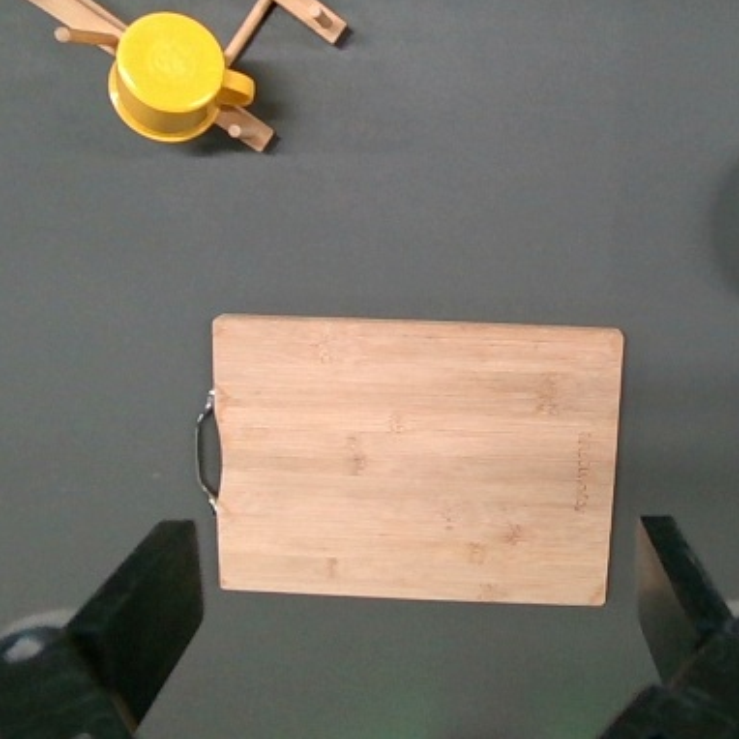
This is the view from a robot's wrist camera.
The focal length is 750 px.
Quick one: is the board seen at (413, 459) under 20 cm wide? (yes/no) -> no
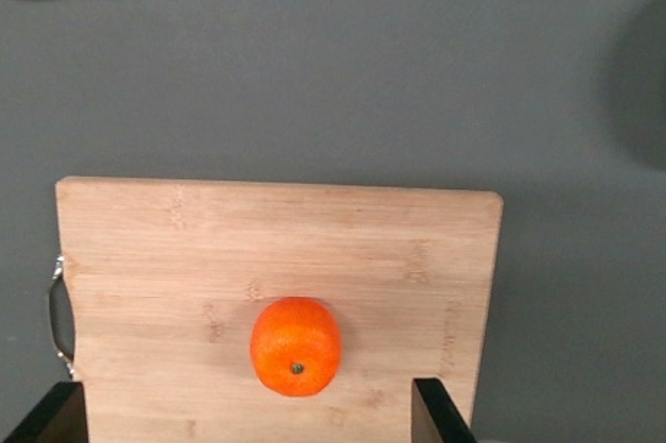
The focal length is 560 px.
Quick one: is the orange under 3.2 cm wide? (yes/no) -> no
